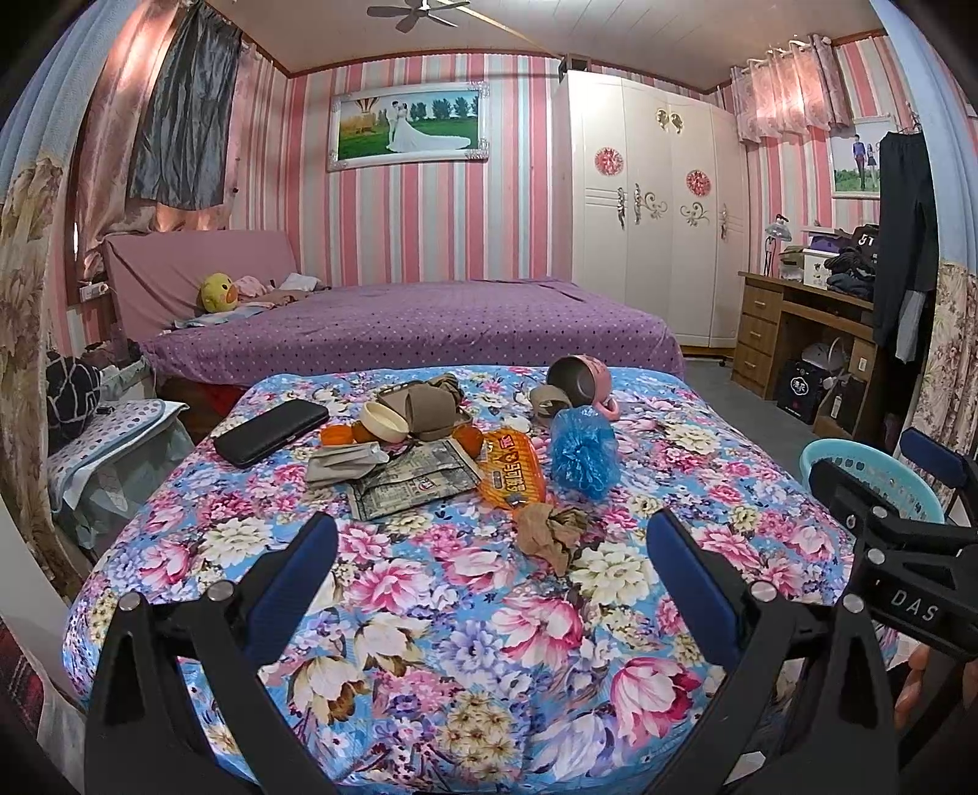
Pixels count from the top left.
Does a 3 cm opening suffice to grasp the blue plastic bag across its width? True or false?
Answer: false
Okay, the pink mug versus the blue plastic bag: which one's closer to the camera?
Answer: Should be the blue plastic bag.
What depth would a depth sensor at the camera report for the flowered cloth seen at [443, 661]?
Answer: That's 17.8 cm.
